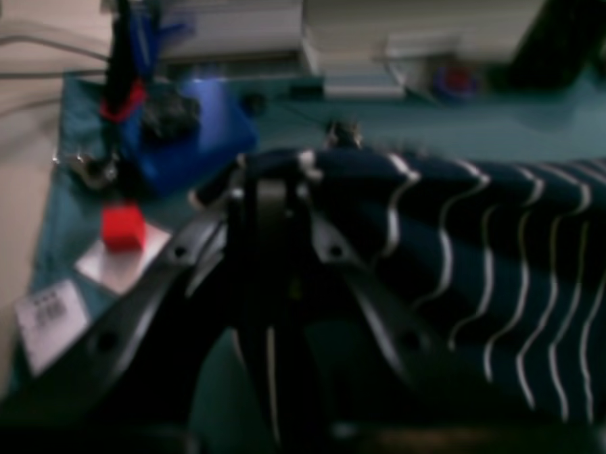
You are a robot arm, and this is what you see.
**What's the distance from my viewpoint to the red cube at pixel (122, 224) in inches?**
About 13 in.

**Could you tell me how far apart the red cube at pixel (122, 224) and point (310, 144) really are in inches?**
About 9 in.

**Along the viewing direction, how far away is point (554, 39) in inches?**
About 18 in.

